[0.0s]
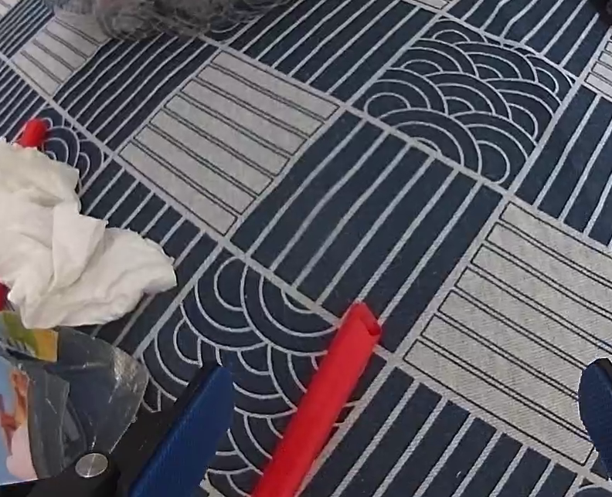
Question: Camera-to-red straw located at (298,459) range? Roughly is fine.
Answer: Approx. 137mm.

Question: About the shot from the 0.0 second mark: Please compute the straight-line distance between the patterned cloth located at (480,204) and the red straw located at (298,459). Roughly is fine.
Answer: Approx. 109mm.

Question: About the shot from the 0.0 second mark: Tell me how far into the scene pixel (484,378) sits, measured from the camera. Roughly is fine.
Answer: Approx. 143mm.

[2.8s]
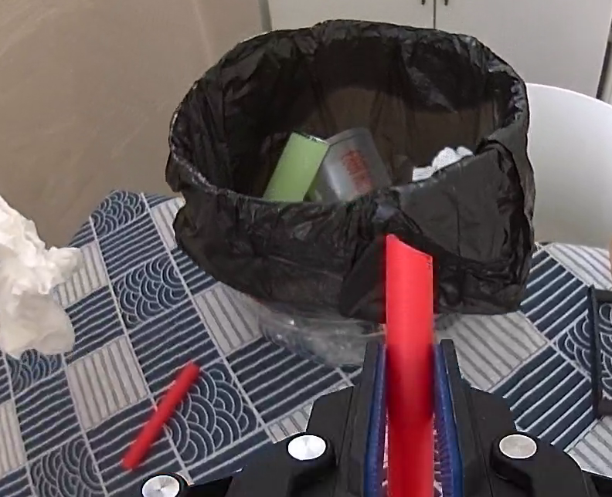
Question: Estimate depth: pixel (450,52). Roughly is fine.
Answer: Approx. 343mm.

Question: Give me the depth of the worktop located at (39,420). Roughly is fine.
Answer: Approx. 375mm.

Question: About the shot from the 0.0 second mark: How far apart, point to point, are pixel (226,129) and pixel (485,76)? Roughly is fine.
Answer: Approx. 114mm.

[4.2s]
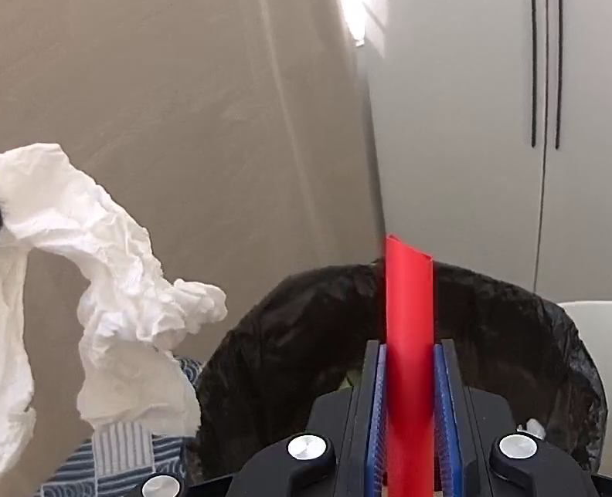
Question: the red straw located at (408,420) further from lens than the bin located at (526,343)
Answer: No.

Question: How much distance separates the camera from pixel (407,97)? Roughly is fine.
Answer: Approx. 1239mm.

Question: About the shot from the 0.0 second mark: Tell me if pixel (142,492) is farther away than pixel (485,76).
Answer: No.

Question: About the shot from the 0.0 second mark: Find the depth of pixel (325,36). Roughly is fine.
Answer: Approx. 209mm.

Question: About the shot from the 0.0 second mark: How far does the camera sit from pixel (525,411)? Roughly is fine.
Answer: Approx. 136mm.

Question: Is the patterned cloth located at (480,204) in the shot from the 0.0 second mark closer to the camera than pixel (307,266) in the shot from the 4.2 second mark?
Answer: Yes.

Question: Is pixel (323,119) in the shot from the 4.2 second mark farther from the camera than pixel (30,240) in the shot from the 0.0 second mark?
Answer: Yes.

